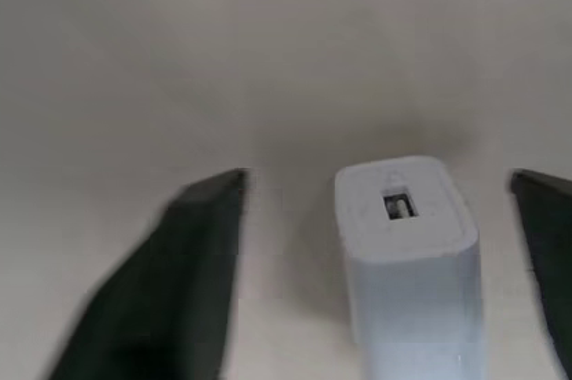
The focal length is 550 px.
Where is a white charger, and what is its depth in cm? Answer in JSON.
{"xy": [412, 289], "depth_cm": 8.5}
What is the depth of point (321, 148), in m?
0.115
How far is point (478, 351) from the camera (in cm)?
9.1
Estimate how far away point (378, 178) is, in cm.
10.1
